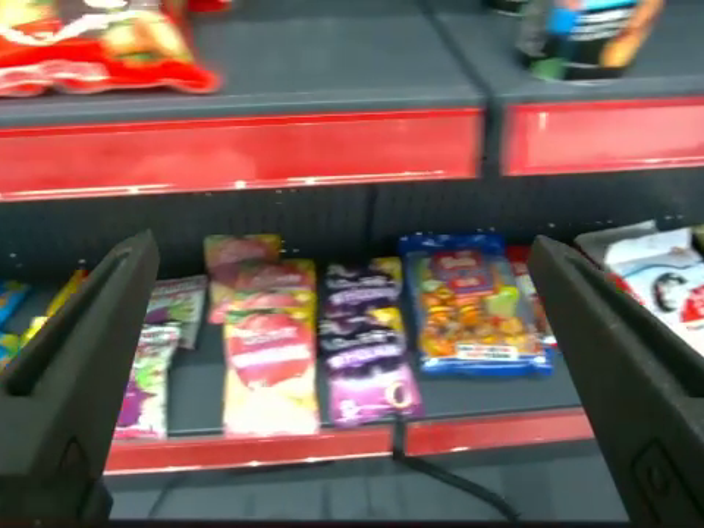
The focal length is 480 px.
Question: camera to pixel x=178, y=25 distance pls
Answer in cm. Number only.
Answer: 29.2

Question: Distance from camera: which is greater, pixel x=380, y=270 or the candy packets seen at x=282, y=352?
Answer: pixel x=380, y=270

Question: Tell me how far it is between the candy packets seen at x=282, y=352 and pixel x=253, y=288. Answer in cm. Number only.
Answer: 12.6

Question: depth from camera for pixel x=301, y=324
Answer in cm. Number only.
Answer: 62.6

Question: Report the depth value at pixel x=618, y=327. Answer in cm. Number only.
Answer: 9.9

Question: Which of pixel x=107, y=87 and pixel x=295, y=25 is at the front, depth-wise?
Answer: pixel x=107, y=87

